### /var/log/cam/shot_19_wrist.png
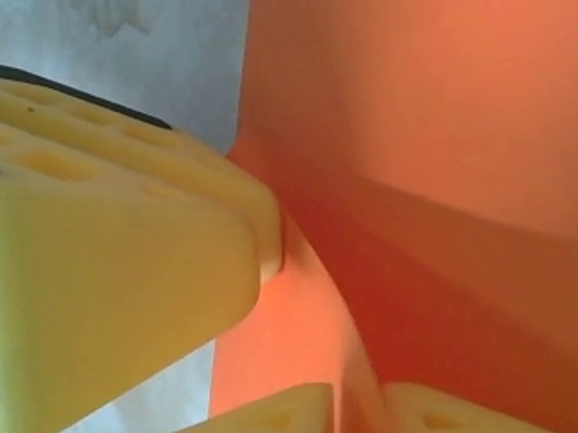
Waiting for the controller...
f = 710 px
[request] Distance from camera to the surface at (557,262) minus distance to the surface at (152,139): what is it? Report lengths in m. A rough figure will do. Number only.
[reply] -0.03
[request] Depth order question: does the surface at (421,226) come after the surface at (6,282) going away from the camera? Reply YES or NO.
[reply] YES
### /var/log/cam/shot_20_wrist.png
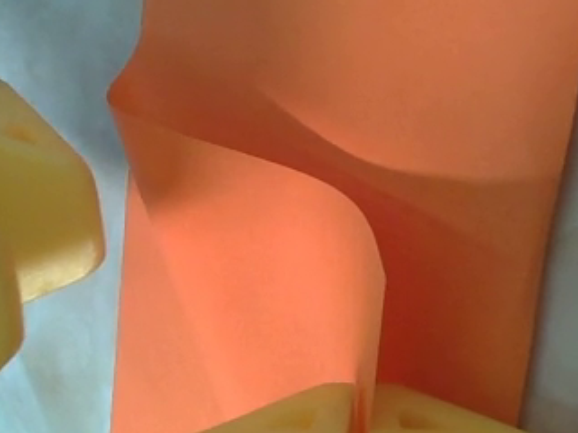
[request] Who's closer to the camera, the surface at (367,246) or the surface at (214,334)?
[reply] surface at (367,246)
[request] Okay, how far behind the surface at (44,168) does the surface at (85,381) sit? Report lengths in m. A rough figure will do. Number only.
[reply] 0.08
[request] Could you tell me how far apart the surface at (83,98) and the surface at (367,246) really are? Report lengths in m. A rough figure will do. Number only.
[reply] 0.09
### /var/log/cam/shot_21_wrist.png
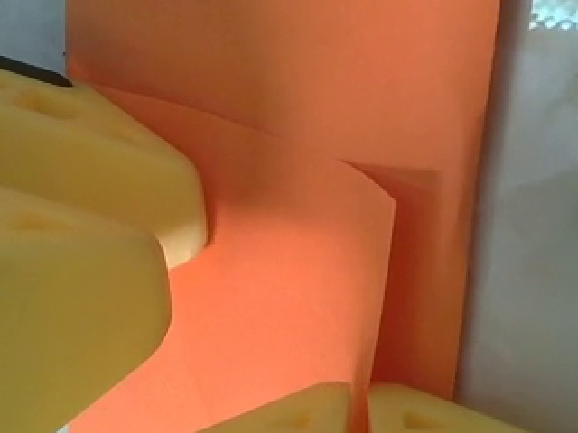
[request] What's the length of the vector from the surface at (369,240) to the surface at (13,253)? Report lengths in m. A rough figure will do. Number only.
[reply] 0.04
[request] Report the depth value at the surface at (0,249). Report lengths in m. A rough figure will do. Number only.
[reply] 0.07
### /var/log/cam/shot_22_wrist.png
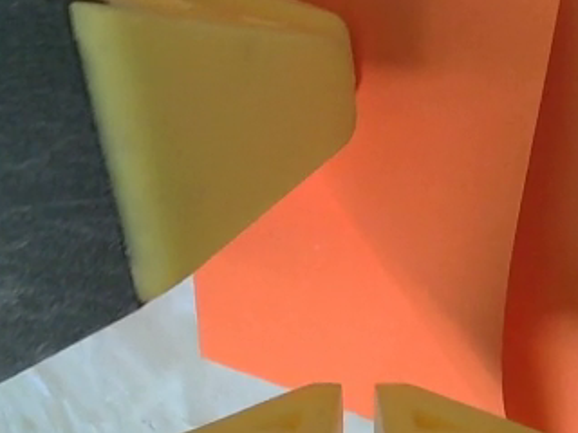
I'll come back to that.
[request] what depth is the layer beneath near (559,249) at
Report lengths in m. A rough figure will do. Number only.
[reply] 0.11
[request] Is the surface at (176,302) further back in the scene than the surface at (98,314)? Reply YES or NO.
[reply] YES
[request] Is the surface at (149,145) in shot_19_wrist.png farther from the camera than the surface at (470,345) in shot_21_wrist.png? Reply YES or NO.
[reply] YES
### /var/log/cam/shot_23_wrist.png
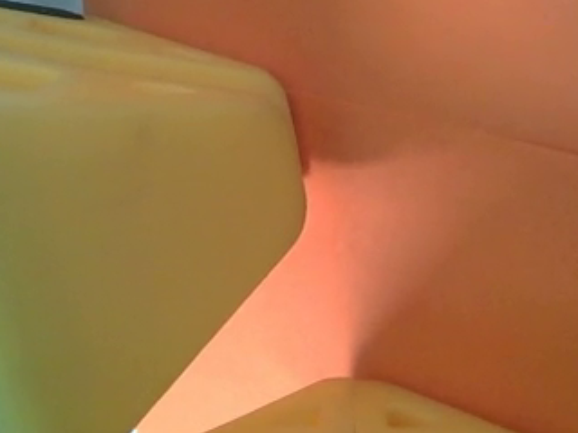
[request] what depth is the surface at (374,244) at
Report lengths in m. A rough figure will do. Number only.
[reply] 0.08
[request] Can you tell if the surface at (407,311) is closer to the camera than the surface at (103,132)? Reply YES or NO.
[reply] NO
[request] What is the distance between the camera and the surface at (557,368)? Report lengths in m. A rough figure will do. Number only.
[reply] 0.07
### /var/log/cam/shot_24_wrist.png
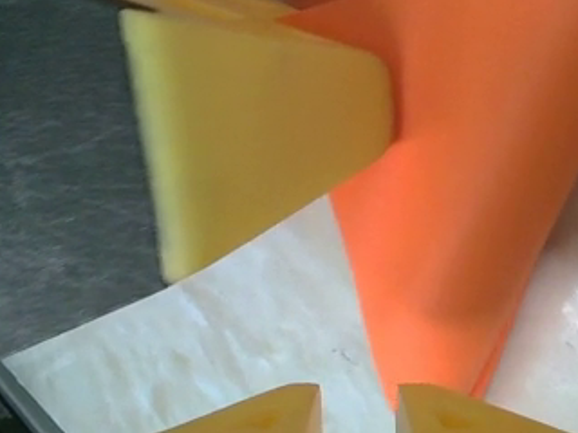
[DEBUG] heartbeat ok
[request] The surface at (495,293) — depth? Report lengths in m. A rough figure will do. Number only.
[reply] 0.11
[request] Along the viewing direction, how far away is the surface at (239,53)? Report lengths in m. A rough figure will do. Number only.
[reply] 0.09
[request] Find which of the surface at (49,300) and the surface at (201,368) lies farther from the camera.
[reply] surface at (201,368)
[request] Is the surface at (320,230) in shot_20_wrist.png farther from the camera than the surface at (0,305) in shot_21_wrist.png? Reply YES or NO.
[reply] YES
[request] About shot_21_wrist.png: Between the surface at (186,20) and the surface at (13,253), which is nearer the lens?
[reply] surface at (13,253)
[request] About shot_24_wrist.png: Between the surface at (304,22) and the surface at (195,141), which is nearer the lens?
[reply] surface at (195,141)
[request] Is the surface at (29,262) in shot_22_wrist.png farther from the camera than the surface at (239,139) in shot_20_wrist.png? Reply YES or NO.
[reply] NO
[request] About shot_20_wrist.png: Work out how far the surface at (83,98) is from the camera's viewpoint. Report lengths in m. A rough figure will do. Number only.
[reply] 0.16
